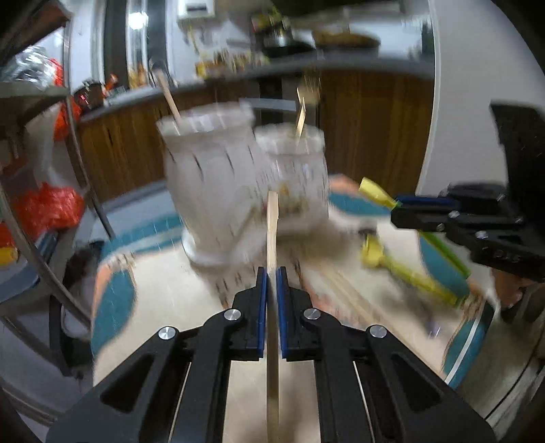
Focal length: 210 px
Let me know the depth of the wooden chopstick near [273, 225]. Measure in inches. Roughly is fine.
It's 6 in away.
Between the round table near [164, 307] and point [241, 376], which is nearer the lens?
Point [241, 376] is in front.
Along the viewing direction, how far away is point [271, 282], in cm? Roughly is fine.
12 cm from the camera.
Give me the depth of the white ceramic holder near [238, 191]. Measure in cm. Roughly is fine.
It's roughly 17 cm from the lens.
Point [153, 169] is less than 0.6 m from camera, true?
nope
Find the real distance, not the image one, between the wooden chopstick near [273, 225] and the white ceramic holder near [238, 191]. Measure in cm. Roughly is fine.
That's roughly 4 cm.
